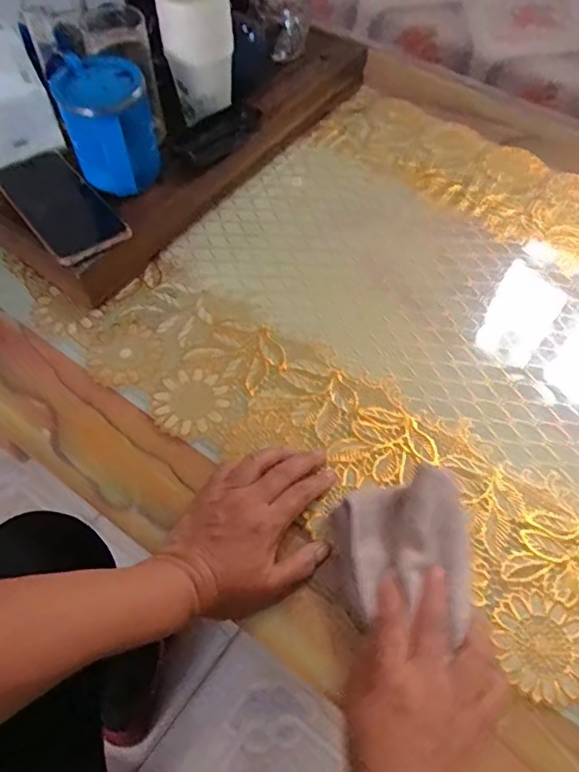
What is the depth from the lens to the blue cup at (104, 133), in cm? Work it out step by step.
Opposite edges: (69, 52), (126, 197)
True span parallel to the image plane ≈ 16.0 cm
Span in the image = √((126 - 69)² + (197 - 52)²) = 156 px
Focal length ≈ 580 px
Depth = focal length × true span / span in the image = 580 × 16.0 / 156 = 59.5 cm
